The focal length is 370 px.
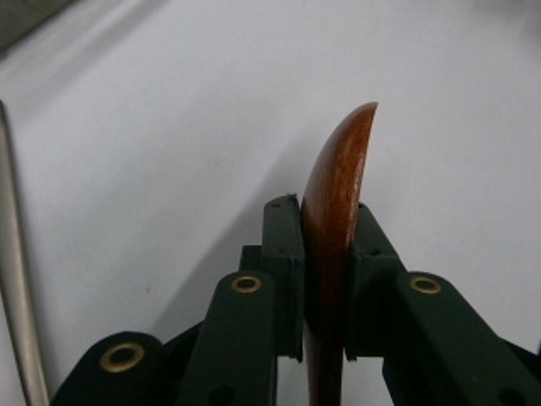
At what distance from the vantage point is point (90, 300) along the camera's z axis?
0.112 m

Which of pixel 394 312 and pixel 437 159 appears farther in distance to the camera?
pixel 437 159

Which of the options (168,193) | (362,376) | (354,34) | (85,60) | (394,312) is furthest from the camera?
(354,34)

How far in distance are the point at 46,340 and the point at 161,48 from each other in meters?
0.120

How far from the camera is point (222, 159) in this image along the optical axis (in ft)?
0.452

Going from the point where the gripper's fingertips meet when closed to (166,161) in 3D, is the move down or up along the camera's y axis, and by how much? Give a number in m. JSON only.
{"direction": "up", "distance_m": 0.022}

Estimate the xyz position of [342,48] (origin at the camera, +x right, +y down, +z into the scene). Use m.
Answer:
(0.034, -0.073, 0.170)

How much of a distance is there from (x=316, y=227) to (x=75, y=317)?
79 mm

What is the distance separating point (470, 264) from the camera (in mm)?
129

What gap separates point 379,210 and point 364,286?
6.6cm

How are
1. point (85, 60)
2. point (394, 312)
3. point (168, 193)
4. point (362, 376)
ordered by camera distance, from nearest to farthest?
1. point (394, 312)
2. point (362, 376)
3. point (168, 193)
4. point (85, 60)

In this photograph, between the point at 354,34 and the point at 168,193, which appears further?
the point at 354,34

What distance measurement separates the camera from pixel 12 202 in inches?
4.72

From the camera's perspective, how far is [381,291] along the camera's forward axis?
7.4 cm

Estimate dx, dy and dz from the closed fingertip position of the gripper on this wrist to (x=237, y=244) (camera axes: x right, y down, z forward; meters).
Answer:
(-0.024, 0.008, 0.012)

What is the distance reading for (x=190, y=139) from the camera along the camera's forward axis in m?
0.140

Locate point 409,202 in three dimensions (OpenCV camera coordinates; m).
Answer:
(0.053, 0.000, 0.138)

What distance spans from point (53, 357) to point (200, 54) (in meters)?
0.125

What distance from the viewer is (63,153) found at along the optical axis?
132 millimetres

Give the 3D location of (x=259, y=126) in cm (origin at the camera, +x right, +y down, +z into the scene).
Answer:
(-0.4, -3.1, 14.6)

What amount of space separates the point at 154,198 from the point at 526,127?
16.2cm

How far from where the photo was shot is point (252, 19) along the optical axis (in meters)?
0.172

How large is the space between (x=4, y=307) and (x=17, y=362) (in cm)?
1.7

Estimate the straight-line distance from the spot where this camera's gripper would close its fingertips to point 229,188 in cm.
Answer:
3.7

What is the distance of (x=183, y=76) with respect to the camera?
153mm

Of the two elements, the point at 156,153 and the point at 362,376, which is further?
the point at 156,153

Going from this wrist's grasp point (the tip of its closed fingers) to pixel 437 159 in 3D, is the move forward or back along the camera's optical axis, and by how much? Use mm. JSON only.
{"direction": "forward", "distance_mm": 36}
